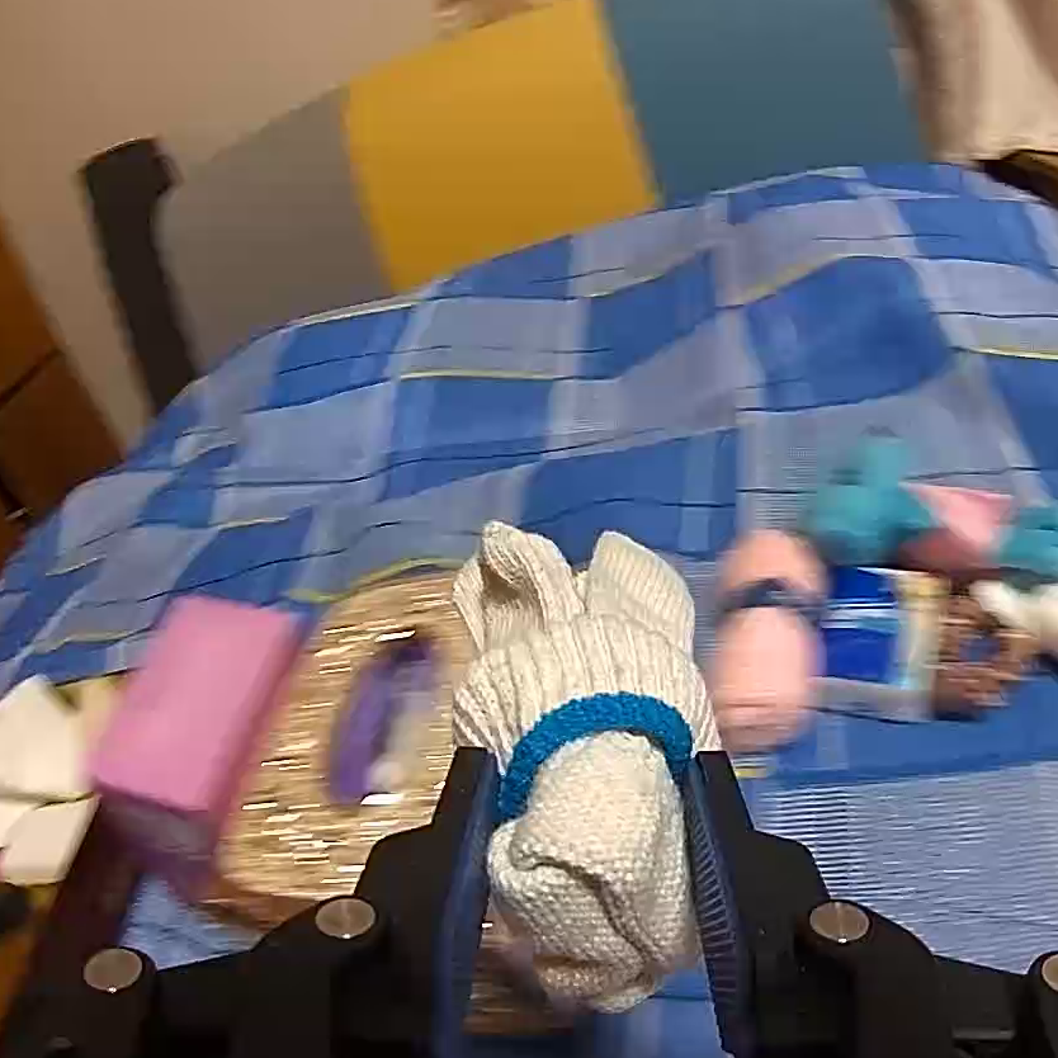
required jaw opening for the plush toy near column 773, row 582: 4.8 centimeters
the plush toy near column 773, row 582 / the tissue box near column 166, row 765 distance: 27.6 centimeters
